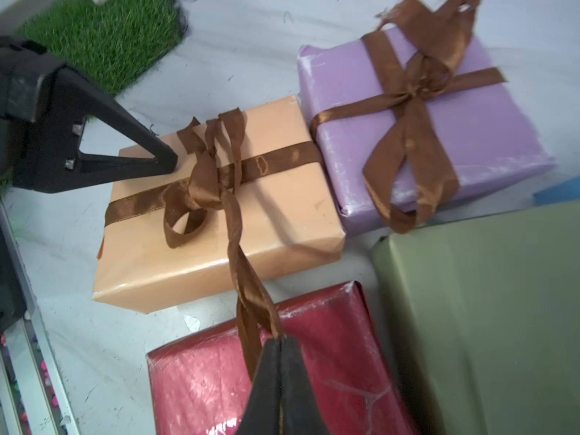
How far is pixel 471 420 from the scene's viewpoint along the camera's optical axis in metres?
0.134

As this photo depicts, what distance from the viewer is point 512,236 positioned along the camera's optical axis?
160 millimetres

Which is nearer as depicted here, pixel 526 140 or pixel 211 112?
pixel 526 140

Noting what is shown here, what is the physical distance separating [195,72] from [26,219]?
26.1cm

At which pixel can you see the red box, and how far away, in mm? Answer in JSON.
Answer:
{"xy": [330, 369], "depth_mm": 136}

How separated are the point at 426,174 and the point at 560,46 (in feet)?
0.879

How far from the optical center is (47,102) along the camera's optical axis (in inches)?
4.57

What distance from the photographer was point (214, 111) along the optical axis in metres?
0.288

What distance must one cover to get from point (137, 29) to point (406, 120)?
14.56 inches

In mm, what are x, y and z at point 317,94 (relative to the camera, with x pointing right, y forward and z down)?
(20, 186, -87)

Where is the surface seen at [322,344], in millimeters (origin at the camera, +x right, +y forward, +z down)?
(18, 140, 67)

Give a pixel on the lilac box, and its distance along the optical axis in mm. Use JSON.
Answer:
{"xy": [480, 124], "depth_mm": 166}

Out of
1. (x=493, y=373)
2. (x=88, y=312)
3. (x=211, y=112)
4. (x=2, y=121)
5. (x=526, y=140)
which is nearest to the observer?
(x=2, y=121)

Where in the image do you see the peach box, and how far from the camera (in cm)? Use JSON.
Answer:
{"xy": [284, 226], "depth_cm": 16.0}

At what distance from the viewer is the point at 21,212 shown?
27.4 centimetres

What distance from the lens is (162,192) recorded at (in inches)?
7.24

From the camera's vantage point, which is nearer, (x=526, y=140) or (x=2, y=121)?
(x=2, y=121)

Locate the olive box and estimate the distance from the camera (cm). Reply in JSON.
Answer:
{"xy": [499, 301], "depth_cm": 15.0}

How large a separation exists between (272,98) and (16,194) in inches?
13.08

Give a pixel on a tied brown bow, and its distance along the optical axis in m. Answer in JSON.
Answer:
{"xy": [413, 90], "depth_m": 0.171}

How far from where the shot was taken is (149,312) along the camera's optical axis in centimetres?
21.0

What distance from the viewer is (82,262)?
0.817 ft
